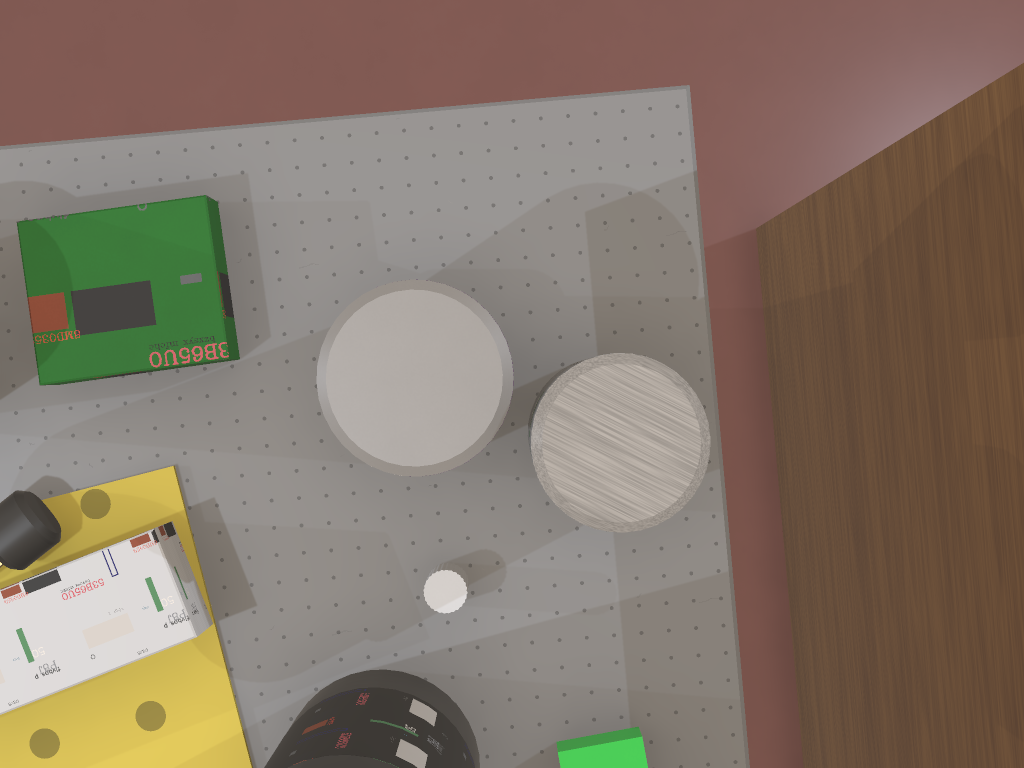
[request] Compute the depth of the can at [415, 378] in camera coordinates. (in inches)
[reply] 22.5 inches.
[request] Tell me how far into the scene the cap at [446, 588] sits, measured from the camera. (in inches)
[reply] 25.8 inches.
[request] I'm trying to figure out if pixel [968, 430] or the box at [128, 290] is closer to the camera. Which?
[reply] The box at [128, 290].
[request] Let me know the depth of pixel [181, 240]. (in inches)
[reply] 25.7 inches.
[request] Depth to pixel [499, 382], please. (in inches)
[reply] 22.5 inches.
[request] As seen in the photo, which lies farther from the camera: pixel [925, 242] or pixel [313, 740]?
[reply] Pixel [925, 242].
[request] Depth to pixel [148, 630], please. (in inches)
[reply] 25.3 inches.
